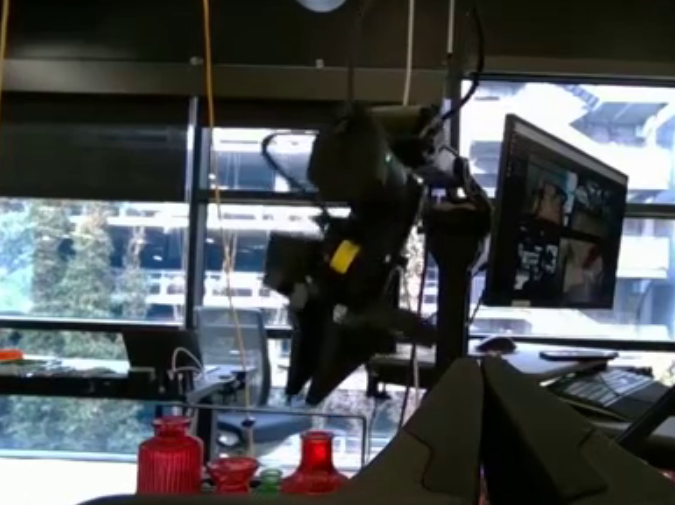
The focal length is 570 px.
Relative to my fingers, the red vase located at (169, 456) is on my left.
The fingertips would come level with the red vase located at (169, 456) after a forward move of 300 mm.
